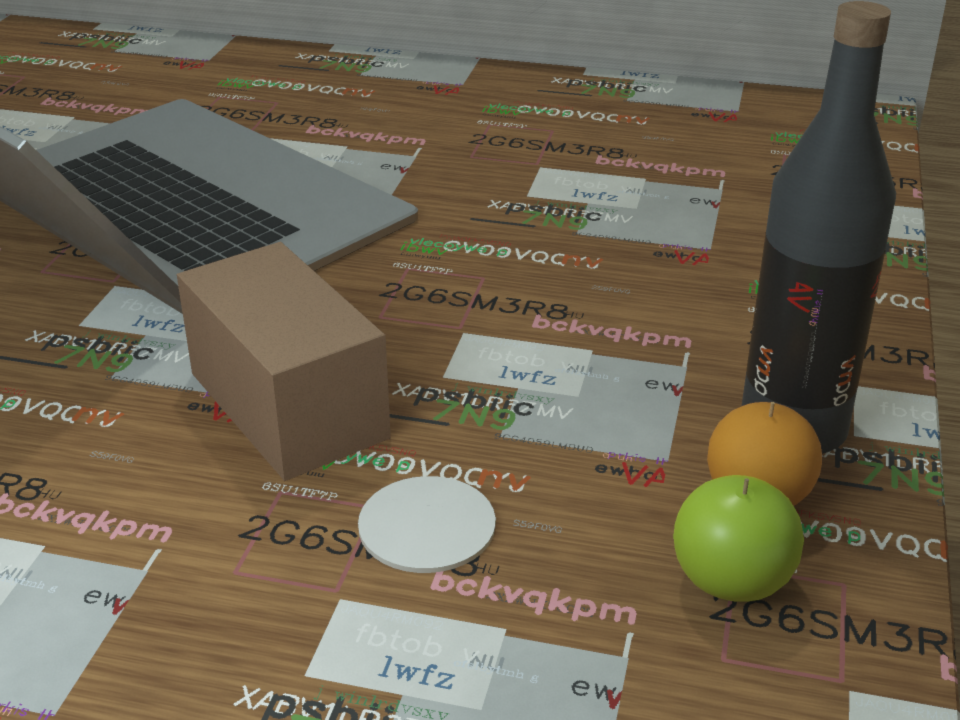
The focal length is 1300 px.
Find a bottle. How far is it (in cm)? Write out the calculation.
Location: (826, 242)
Edges: (769, 212), (887, 236)
Span in the image = sqrt((887 - 769)^2 + (236 - 212)^2) = 120 px
Actual span: about 7.4 cm
Depth = focal length * actual span / span in the image = 1300 * 7.4 / 120 = 80.2 cm
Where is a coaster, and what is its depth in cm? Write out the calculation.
Location: (426, 524)
Edges: (358, 524), (494, 524)
Span in the image = 494 - 358 = 136 px
Actual span: about 8.7 cm
Depth = focal length * actual span / span in the image = 1300 * 8.7 / 136 = 83.2 cm
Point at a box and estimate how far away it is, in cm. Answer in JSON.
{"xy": [286, 358], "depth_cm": 83.9}
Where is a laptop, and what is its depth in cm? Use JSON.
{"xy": [190, 196], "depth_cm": 118.5}
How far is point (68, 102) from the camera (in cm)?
139.1
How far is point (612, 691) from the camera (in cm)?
72.6
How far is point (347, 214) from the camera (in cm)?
115.9
